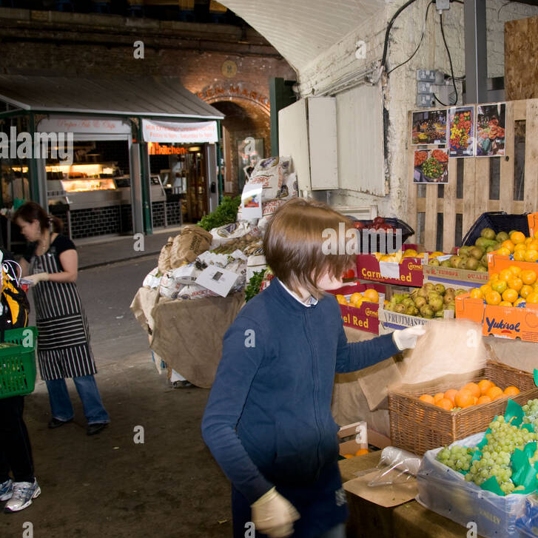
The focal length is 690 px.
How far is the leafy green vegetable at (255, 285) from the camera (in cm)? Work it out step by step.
Endpoints: (268, 272), (245, 300)
Actual size ≈ 33.0 cm
Size in pixels = √((268 − 245)² + (300 − 272)²) = 36 px
Depth = focal length × actual size / size in pixels = 690 × 33.0 / 36 = 632.5 cm
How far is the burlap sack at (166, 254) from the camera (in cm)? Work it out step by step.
Endpoints: (168, 238), (168, 271)
Actual size ≈ 34.0 cm
Size in pixels = 271 − 238 = 33 px
Depth = focal length × actual size / size in pixels = 690 × 34.0 / 33 = 710.9 cm
